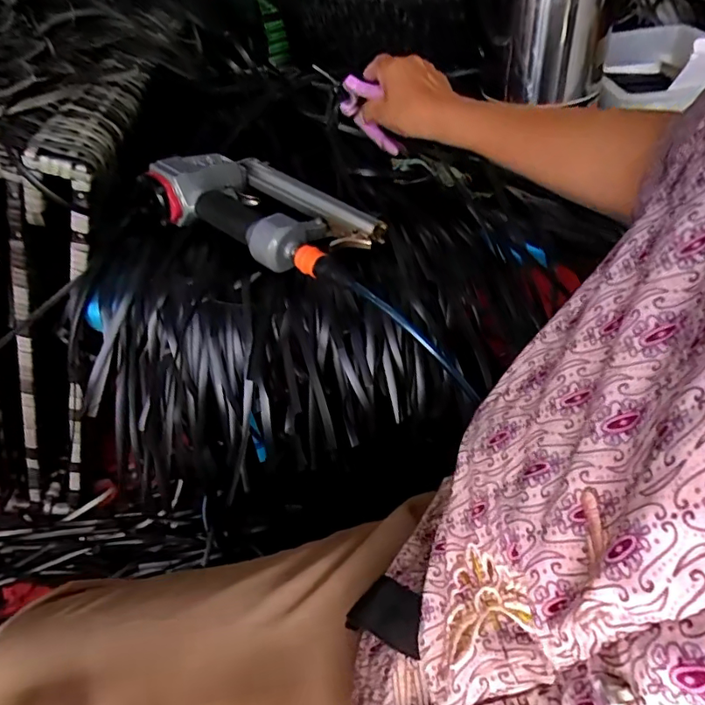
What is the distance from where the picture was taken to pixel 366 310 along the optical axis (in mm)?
549

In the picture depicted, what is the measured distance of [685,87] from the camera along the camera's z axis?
0.644 m

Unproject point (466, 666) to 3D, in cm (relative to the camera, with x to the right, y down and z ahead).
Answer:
(4.6, 12.7, 21.5)

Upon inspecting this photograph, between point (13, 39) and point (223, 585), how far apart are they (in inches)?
31.89

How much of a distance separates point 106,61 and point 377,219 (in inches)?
19.75

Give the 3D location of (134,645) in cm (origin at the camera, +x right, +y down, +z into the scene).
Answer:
(-14.3, 19.2, 35.0)

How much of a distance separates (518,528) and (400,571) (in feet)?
0.565

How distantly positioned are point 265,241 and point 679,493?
0.445 m

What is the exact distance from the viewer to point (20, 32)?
76.1 centimetres

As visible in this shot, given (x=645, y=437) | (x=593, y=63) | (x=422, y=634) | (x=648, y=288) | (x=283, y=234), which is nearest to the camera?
(x=645, y=437)

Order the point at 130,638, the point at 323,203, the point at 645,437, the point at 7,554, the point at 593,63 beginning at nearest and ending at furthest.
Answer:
the point at 645,437, the point at 130,638, the point at 323,203, the point at 593,63, the point at 7,554

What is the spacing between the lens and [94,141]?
22.54 inches

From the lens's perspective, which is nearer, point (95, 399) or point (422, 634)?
point (422, 634)

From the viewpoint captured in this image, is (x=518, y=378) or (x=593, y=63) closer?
(x=518, y=378)

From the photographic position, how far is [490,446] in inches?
9.75

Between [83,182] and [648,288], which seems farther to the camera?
[83,182]

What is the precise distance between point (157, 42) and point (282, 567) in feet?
2.626

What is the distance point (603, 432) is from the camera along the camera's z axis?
0.620 feet

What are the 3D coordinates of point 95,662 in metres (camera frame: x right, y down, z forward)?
(-0.164, 0.198, 0.341)

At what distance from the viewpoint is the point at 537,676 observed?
0.664 ft

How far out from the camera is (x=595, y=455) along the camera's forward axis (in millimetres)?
188

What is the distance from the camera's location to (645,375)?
0.187 metres

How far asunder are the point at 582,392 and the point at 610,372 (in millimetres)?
22
